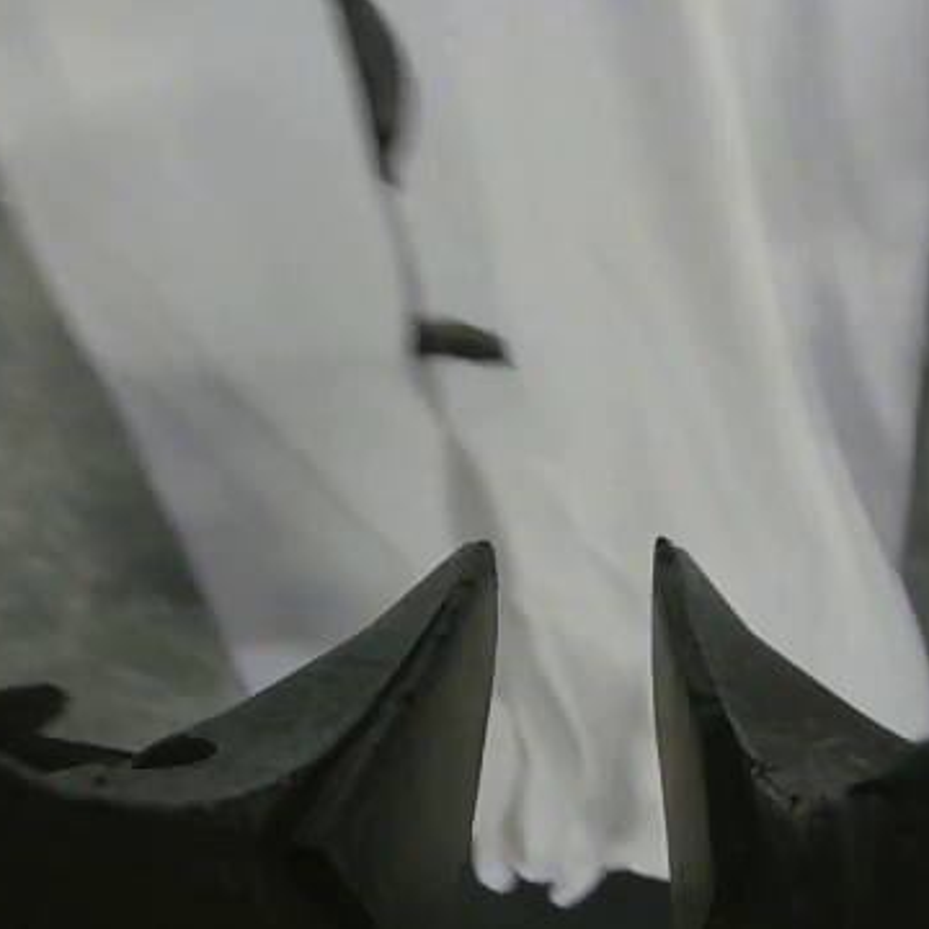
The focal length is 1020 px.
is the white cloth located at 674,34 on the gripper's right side yes
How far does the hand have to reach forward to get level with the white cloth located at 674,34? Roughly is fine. 4 inches or so.
